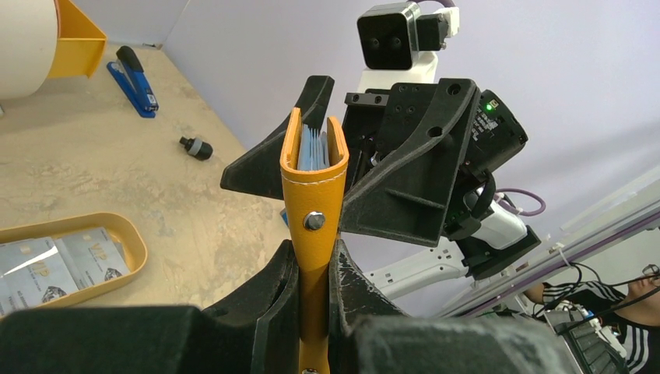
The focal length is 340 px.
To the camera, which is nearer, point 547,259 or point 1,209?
point 1,209

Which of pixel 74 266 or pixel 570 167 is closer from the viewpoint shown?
pixel 74 266

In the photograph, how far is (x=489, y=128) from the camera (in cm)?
27.0

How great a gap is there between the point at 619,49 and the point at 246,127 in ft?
2.71

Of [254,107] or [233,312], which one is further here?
[254,107]

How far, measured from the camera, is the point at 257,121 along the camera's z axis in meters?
0.87

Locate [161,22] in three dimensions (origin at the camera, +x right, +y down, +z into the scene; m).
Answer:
(-0.445, -0.430, 0.848)

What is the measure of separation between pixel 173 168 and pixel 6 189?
25.5 centimetres

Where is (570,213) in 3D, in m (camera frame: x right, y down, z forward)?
(0.524, 0.051, 0.737)

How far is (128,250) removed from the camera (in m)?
0.49

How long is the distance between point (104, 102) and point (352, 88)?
0.51 metres

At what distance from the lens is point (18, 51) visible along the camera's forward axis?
1.258 feet

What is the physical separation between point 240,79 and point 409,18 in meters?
0.72

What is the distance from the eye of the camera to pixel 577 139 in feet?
2.27

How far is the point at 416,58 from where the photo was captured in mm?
245

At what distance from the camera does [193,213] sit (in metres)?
0.63

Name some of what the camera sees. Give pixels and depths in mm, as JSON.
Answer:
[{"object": "cards", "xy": [54, 265], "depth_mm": 398}, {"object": "tray", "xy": [134, 243], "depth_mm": 482}, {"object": "holder", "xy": [314, 191], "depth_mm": 97}]

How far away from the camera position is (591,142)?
68.6 centimetres
